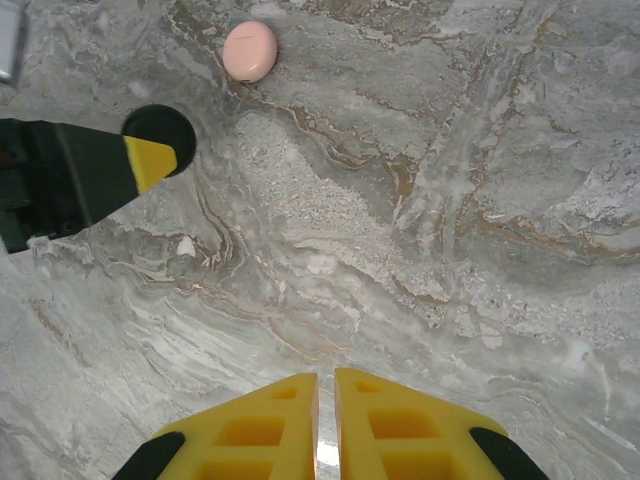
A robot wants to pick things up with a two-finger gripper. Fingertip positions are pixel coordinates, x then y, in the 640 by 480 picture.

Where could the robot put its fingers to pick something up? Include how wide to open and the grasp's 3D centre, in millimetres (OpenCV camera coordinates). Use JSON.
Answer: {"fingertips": [[229, 90], [281, 24]], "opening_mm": 71, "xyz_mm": [-57, -157, 334]}

